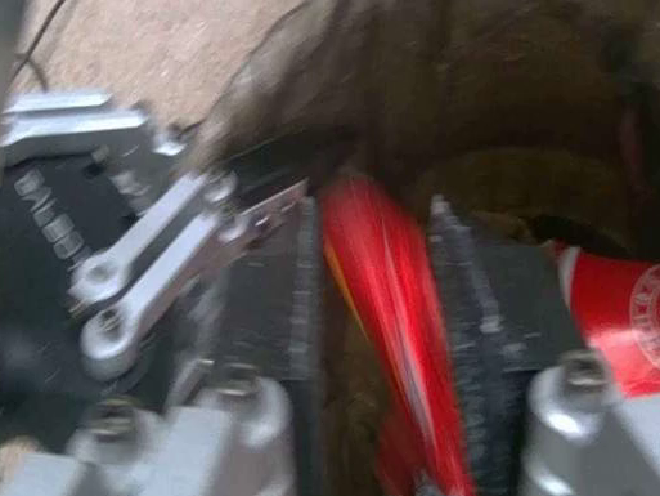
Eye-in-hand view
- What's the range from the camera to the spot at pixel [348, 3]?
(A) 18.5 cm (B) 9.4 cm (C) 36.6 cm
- A
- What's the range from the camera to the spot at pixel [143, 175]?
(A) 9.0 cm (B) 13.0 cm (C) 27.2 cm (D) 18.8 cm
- D
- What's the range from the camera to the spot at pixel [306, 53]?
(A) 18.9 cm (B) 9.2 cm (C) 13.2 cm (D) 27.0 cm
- A
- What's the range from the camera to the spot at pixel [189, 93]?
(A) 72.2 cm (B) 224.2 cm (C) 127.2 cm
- A
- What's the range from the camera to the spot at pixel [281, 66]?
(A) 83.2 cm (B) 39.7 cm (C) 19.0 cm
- C
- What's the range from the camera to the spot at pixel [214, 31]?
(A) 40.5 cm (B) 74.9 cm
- B
